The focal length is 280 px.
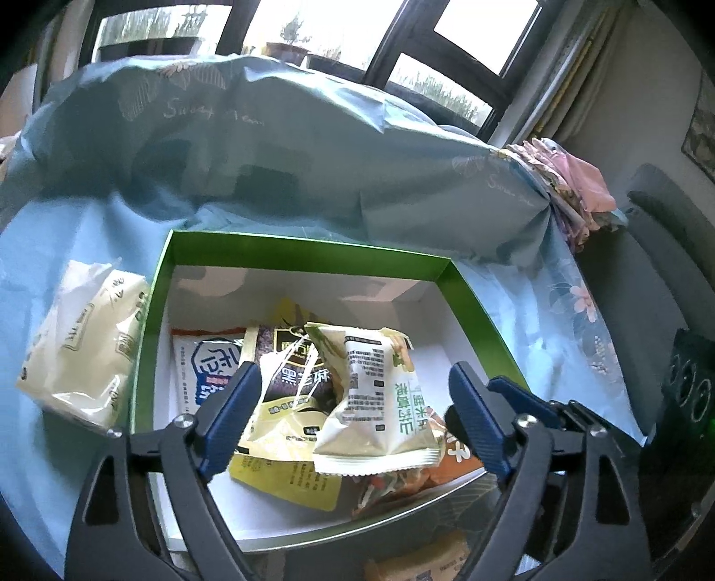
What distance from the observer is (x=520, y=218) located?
1.721ft

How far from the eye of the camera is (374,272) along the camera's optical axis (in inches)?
10.21

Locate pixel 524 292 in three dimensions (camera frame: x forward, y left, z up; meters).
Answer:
(0.448, -0.313, -0.001)

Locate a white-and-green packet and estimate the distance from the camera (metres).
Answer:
(376, 402), 0.134 metres

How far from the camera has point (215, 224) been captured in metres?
0.272

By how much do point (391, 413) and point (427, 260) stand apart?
170 millimetres

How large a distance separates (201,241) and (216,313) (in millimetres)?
65

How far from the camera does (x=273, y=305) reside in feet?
0.767

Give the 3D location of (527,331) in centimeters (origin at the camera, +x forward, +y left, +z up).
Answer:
(36.7, -26.5, -6.1)

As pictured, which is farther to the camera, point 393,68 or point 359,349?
point 393,68

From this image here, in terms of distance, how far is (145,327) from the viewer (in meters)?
0.111

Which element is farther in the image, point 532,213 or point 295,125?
point 532,213

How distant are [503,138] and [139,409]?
148.0 cm

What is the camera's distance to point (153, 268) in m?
0.197

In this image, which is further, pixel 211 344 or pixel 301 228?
pixel 301 228

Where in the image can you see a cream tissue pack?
(85,353)

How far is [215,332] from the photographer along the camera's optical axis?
0.194 m

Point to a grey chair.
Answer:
(662, 268)

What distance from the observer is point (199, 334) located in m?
0.184

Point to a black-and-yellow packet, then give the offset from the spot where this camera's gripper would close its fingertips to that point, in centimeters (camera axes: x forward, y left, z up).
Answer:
(295,380), offset (2.9, 3.9, -2.0)

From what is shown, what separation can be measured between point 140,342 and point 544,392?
395mm
